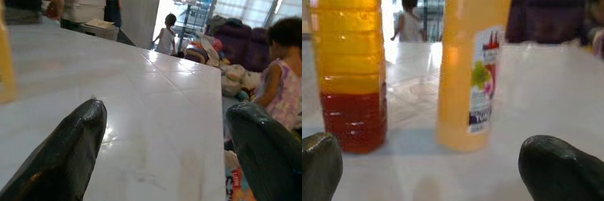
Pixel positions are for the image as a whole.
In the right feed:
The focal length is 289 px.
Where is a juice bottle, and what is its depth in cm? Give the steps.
Position in the image: (348, 56)
Edge pixels: (315, 60), (384, 55)
Apparent span = √((384 − 315)² + (60 − 55)²) = 69 px
Real span ≈ 5.7 cm
Distance from the camera = focal length × real span ÷ apparent span = 289 × 5.7 ÷ 69 = 23.9 cm
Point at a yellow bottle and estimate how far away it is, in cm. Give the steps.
Position in the image: (473, 56)
Edge pixels: (442, 53), (500, 58)
Apparent span = √((500 − 442)² + (58 − 53)²) = 58 px
Real span ≈ 5.0 cm
Distance from the camera = focal length × real span ÷ apparent span = 289 × 5.0 ÷ 58 = 24.9 cm
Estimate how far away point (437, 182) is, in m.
0.23
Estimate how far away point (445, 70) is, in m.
0.26
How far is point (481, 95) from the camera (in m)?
0.26
